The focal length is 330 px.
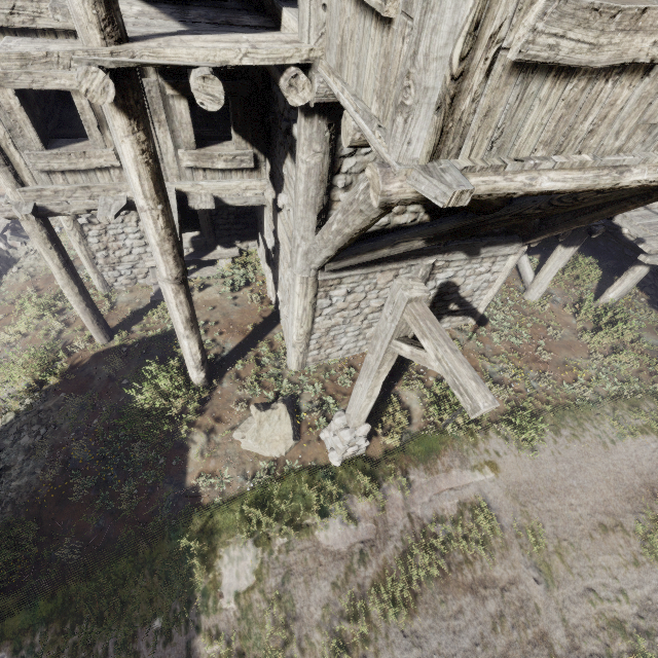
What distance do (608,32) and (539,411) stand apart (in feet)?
24.3

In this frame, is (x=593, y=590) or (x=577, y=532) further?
(x=577, y=532)

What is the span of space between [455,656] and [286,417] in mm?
4744

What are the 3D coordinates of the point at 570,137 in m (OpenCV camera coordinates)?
(2.02, -1.61, 2.76)

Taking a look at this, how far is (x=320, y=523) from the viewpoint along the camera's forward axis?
6090 mm

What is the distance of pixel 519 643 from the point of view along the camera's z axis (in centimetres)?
517

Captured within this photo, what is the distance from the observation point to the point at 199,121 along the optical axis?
901 centimetres

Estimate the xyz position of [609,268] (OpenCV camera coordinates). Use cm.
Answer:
(925, -199, 1086)

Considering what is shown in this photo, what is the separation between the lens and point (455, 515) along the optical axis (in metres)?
6.20

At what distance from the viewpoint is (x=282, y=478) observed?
6656 mm

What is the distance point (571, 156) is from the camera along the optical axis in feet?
9.44

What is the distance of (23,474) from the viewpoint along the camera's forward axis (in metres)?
7.14

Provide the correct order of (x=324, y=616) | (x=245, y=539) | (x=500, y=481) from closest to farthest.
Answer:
(x=324, y=616), (x=245, y=539), (x=500, y=481)

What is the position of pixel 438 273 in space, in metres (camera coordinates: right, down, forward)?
(2.37, -1.19, 7.13)

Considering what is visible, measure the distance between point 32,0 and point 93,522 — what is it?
8429 millimetres

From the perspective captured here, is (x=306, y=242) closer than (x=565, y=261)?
Yes

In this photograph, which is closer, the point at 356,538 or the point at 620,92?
the point at 620,92

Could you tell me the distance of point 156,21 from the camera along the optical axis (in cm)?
396

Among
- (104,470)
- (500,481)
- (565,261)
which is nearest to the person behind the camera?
(500,481)

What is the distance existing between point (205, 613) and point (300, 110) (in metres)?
7.58

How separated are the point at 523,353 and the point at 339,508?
20.5 feet

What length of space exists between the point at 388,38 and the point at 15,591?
9824mm

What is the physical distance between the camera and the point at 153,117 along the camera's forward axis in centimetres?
564
